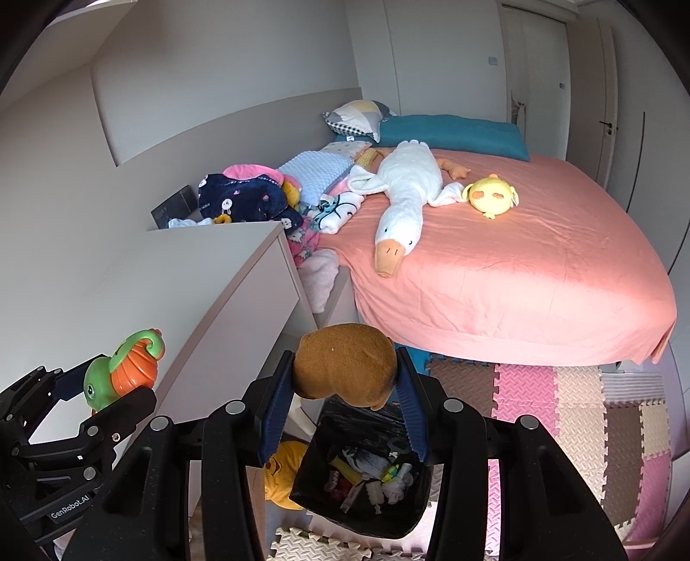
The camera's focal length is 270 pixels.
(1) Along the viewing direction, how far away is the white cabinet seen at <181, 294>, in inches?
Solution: 13.3 in.
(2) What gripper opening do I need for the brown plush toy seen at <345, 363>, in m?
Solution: 0.041 m.
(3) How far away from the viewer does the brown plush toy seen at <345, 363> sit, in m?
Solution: 0.094 m.
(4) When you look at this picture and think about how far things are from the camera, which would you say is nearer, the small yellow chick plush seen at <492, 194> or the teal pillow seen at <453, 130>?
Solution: The small yellow chick plush.
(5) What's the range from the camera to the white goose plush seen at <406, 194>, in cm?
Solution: 86.2 cm.
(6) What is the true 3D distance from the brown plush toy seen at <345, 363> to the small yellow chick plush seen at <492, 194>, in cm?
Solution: 100.1 cm.
